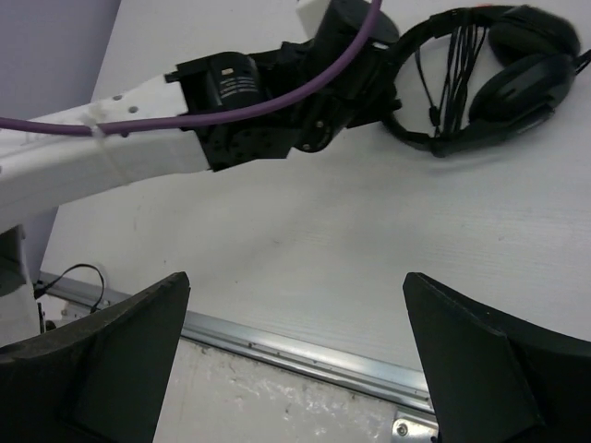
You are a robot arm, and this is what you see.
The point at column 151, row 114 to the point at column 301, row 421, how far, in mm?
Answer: Approximately 355 mm.
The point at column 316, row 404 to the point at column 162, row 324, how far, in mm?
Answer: Approximately 337 mm.
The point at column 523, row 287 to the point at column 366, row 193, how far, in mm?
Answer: Approximately 193 mm.
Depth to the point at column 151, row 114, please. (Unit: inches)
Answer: I'd estimate 10 in.
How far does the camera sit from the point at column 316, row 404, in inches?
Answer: Around 16 in.
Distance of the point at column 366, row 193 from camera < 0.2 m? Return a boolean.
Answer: false
